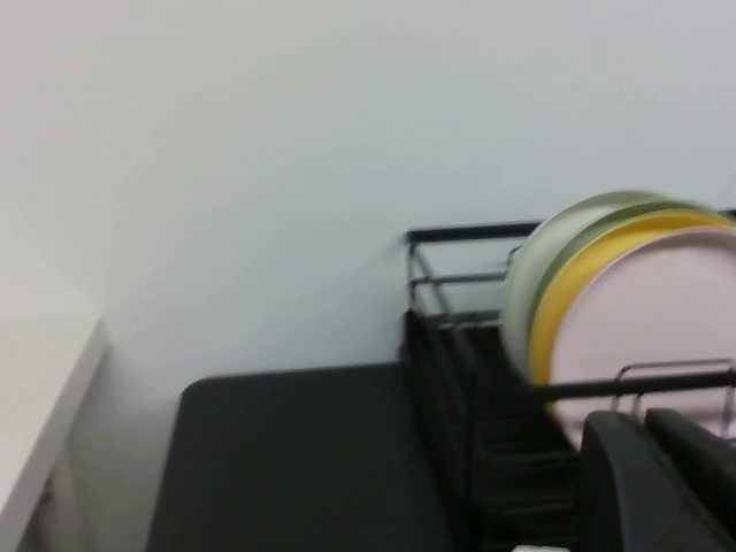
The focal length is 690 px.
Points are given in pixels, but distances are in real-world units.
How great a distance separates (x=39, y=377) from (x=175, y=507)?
18.3cm

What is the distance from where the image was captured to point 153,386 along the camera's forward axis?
73.8cm

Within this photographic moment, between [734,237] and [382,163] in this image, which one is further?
[382,163]

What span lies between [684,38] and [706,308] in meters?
0.28

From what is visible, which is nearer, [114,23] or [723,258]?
[723,258]

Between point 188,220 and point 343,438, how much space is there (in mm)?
256

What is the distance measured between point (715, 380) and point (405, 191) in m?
0.33

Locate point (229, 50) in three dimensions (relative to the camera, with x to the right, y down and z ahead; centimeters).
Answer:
(-11.8, -20.7, 61.4)

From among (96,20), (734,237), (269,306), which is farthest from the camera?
(269,306)

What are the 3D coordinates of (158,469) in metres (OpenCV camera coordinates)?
(-0.229, 0.205, 0.778)

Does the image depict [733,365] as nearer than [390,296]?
Yes

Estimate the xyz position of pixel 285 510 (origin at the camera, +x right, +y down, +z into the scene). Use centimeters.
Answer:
(-5.9, 17.1, 53.3)

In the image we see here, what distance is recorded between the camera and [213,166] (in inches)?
25.67

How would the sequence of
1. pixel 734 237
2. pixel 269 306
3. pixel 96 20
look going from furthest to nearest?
pixel 269 306
pixel 96 20
pixel 734 237

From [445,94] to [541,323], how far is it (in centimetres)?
24.7

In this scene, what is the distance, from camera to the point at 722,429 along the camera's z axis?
0.51 m

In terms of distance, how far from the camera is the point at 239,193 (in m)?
0.66

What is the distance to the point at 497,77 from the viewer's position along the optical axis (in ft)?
2.09

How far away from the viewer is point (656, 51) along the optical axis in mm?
640

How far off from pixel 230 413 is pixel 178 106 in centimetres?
29.0

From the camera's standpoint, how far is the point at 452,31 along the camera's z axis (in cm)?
61.7

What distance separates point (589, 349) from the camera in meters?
0.51

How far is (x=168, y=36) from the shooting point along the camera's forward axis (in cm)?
60.7
